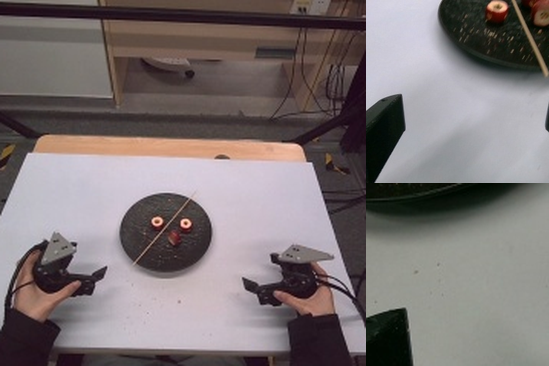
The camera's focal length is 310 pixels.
[INFO] the surface at (376, 305) depth estimate: 17.0 centimeters
[INFO] 3D dist the surface at (442, 329) to the surface at (476, 202): 9.3 centimeters
[INFO] the surface at (476, 202) depth (from camera): 20.3 centimeters
[INFO] the surface at (445, 310) camera distance: 15.3 centimeters
[INFO] the surface at (486, 322) observed depth: 14.1 centimeters
[INFO] d(the surface at (493, 250), the surface at (445, 310)): 4.3 centimeters
[INFO] depth reading for the surface at (493, 250): 16.9 centimeters
